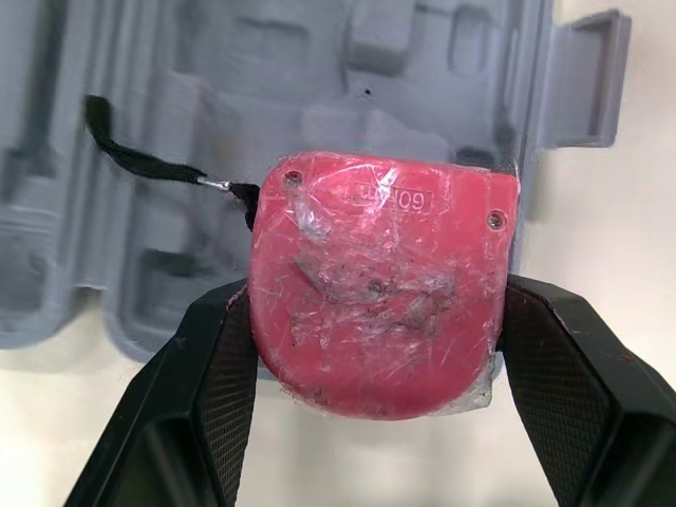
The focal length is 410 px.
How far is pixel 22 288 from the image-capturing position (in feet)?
0.380

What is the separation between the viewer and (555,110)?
128 millimetres

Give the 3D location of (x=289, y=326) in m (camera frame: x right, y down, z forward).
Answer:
(-0.010, 0.015, 0.084)

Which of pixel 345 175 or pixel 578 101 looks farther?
pixel 578 101

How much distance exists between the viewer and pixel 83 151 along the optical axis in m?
0.114

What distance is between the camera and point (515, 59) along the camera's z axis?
0.445 feet

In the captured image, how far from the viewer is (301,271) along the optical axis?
0.086m

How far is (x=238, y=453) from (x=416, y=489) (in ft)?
0.302

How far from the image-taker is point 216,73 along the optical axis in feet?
0.431

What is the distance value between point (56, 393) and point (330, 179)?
11.3 cm

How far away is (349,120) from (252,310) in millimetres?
73

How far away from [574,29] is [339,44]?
0.242 feet

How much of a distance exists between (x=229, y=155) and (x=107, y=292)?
2.11 inches

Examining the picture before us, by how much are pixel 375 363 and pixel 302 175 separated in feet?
0.139

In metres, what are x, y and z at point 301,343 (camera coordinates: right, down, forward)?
(-0.007, 0.018, 0.084)

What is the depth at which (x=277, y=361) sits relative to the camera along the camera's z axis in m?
0.084

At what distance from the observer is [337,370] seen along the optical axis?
8.4 centimetres

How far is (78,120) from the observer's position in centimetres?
11.4

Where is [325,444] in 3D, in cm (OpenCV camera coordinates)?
(-0.4, 6.5, 14.0)

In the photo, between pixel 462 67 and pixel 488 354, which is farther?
pixel 462 67

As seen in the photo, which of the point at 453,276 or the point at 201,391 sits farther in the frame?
the point at 453,276

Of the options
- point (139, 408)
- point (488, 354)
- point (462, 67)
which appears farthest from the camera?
point (462, 67)

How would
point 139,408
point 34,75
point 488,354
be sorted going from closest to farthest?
1. point 139,408
2. point 488,354
3. point 34,75
